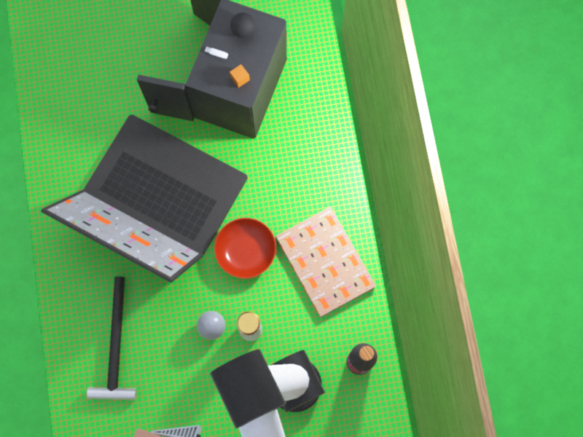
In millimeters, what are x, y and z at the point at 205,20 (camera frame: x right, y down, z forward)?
(-218, -500, 2402)

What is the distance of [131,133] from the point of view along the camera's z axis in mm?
2342

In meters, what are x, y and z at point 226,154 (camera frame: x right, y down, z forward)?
(-0.160, -0.159, 2.343)

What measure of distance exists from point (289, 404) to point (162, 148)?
2.365 ft

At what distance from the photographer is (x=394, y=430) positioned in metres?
2.191

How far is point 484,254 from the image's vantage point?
3.103 metres

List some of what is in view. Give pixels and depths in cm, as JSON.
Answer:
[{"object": "laptop", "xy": [153, 199], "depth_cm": 230.3}, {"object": "bowl", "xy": [245, 247], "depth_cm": 228.5}]

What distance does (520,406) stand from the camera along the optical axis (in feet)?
9.818

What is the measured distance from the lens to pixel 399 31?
7.176 feet

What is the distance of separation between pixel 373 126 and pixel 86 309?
3.538ft

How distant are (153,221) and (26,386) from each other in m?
1.020

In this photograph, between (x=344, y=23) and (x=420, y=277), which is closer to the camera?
(x=420, y=277)

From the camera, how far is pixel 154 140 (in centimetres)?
233.8

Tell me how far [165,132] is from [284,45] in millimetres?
362

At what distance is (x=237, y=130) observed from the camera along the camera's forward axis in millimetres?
2330

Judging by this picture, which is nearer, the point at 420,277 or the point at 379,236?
the point at 420,277

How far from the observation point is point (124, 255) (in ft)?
6.868

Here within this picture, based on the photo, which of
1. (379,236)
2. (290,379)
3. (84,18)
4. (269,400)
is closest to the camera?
(269,400)
